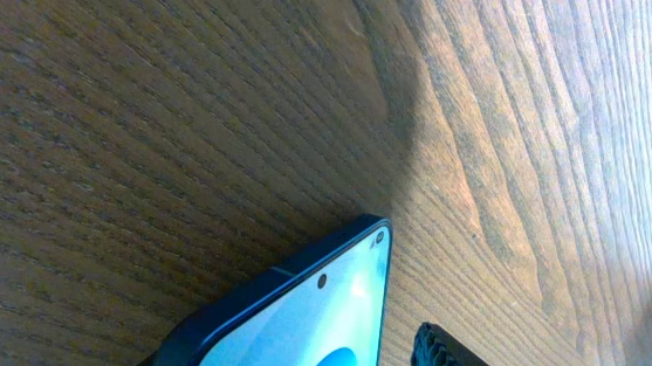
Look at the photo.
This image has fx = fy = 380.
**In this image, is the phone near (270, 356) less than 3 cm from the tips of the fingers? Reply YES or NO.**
YES.

